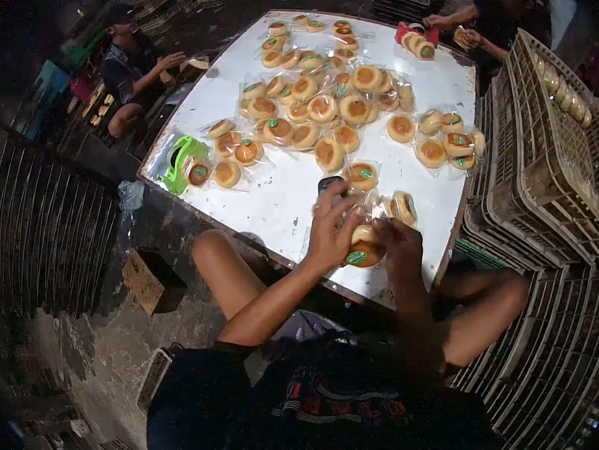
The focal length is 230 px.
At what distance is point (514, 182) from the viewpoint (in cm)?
31.1

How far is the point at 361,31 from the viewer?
70.3 cm

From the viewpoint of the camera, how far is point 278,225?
0.657 meters

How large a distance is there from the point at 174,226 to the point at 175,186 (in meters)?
0.365

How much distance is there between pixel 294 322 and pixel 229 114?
2.315 feet

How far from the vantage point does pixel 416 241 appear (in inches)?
13.05

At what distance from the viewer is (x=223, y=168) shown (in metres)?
0.679

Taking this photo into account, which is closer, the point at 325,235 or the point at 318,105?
the point at 325,235

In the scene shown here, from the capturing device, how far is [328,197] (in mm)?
376

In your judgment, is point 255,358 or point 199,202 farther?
point 199,202

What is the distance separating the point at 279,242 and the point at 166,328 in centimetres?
76.7

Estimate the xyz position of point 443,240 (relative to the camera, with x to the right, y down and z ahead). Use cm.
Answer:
(39.8, 4.3, 54.6)

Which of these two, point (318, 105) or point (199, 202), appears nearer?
point (318, 105)

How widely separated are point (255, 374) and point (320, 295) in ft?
0.832

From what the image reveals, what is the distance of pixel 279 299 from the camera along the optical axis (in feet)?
1.159

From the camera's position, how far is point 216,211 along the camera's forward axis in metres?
0.690

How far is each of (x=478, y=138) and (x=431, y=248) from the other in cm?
35.6

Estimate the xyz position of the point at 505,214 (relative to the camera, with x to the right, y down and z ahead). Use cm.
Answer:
(48.2, -2.6, 37.5)

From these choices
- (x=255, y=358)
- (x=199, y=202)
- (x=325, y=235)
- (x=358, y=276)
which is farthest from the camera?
(x=199, y=202)

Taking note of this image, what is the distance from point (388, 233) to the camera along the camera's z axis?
1.104ft

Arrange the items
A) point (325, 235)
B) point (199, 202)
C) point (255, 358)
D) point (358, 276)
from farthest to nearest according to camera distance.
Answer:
point (199, 202) > point (358, 276) > point (255, 358) > point (325, 235)

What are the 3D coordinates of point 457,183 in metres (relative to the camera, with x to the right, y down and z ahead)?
(0.462, -0.123, 0.553)

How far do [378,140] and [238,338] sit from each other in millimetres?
635
